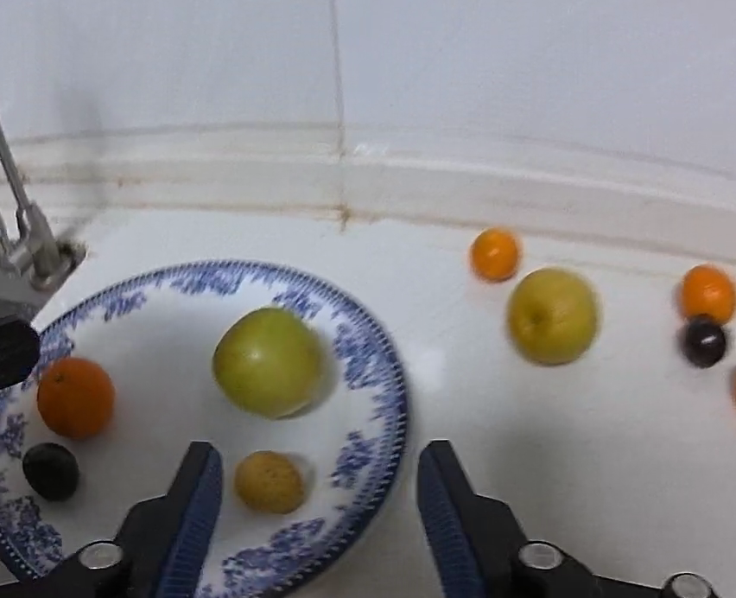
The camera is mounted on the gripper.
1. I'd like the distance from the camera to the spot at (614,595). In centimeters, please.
Approximately 7.1 cm.
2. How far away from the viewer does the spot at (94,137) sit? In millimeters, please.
387 mm or so.
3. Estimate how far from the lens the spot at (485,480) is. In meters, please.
Roughly 0.218 m from the viewpoint.
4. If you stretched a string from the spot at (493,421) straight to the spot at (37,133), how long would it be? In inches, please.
17.0 in
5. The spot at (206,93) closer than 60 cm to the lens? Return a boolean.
True
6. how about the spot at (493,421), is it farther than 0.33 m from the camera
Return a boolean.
False
